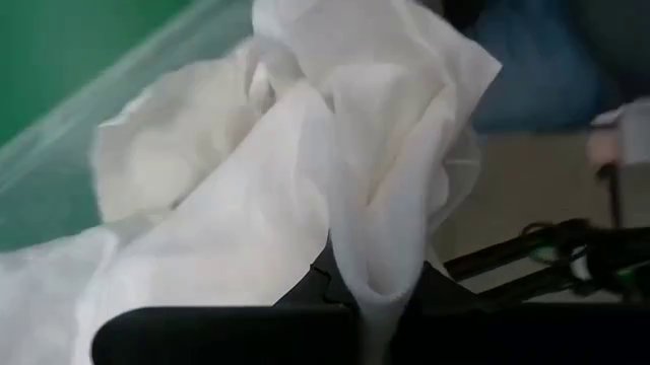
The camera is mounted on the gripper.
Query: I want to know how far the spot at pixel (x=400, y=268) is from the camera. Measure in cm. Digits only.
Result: 7.4
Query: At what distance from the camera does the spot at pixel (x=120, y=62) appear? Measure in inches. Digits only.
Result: 12.1
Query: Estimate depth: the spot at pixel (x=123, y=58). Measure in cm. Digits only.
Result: 30.7
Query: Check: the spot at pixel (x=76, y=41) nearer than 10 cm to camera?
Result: nope
